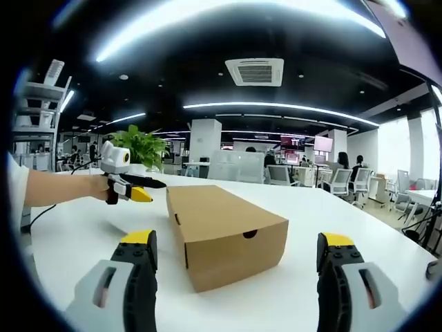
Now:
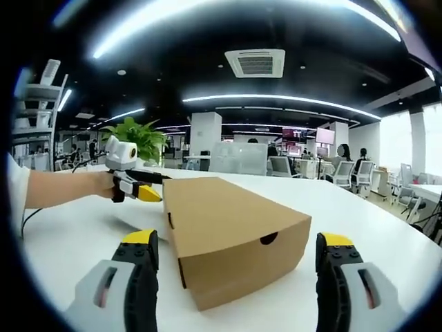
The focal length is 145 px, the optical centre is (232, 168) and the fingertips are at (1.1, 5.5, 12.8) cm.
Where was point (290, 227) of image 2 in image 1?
[267, 227]
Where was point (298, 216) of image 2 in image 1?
[278, 219]
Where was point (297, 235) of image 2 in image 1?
[276, 234]
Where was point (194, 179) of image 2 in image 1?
[194, 186]
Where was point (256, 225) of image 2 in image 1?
[243, 225]
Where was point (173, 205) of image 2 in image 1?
[178, 208]
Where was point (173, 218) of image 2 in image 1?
[179, 218]
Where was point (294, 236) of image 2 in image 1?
[274, 235]
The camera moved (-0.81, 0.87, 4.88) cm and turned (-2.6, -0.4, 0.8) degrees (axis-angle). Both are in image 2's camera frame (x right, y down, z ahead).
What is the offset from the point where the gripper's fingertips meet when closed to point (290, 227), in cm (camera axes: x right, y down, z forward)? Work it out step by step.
In image 1: (267, 227)
Lens distortion: too large to triangulate
Estimated depth ~ 13.4 cm
Right of the camera ~ 6.0 cm
Down from the camera ~ 6.2 cm
Offset = (right, down, depth) - fingertips = (6.0, 6.2, 13.4) - (1.1, 5.5, 12.8) = (4.9, 0.7, 0.6) cm
Between the fingers? maybe
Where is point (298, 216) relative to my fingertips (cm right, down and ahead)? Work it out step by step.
In image 1: (278, 219)
Lens distortion: too large to triangulate
Estimated depth ~ 15.7 cm
Right of the camera ~ 8.1 cm
Down from the camera ~ 5.8 cm
Offset = (right, down, depth) - fingertips = (8.1, 5.8, 15.7) - (1.1, 5.5, 12.8) = (7.0, 0.3, 2.9) cm
Between the fingers? no
